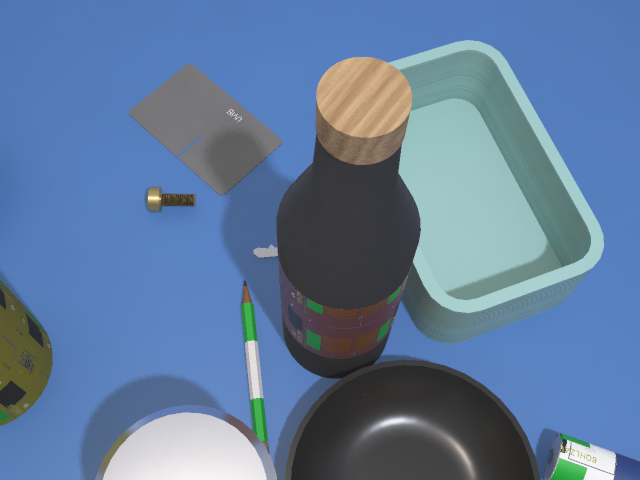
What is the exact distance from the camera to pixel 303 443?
42.0cm

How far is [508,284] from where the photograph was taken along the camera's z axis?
1.572ft

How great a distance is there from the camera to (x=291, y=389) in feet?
1.491

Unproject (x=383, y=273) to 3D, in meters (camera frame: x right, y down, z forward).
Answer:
(0.025, 0.013, 0.329)

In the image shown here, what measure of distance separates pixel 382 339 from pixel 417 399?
0.146 ft

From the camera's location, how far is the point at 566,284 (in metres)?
0.437

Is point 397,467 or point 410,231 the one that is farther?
point 397,467

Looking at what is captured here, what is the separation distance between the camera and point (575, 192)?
17.60 inches

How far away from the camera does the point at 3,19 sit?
1.811ft

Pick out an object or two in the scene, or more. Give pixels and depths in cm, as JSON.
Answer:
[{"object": "card", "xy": [205, 128], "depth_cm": 52.0}, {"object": "pencil", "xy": [254, 368], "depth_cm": 45.2}]

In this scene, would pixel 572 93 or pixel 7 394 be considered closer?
pixel 7 394

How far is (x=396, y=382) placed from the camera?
0.439 m

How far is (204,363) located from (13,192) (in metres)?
0.160

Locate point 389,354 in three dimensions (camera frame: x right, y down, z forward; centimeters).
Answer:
(3.9, 6.4, 46.4)

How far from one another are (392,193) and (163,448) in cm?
13.8

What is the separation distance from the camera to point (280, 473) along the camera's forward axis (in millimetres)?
436

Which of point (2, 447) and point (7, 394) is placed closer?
point (7, 394)

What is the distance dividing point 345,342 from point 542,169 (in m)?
0.161
